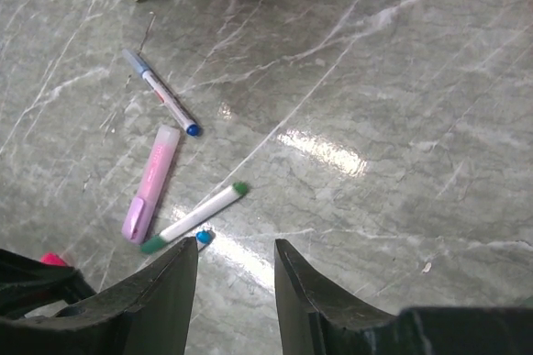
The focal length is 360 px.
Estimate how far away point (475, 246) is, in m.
0.23
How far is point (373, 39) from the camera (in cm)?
27.1
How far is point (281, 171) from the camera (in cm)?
29.7
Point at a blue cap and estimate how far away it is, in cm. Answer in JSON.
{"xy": [194, 130], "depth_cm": 33.2}
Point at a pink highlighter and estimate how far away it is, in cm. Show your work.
Location: (138, 217)
Edge pixels: (130, 240), (171, 127)
Span in pixels = sqrt((171 - 130)**2 + (240 - 127)**2) = 120 px
True span ~ 11.4 cm
Distance = focal length * true span / span in pixels = 360 * 11.4 / 120 = 34.2 cm
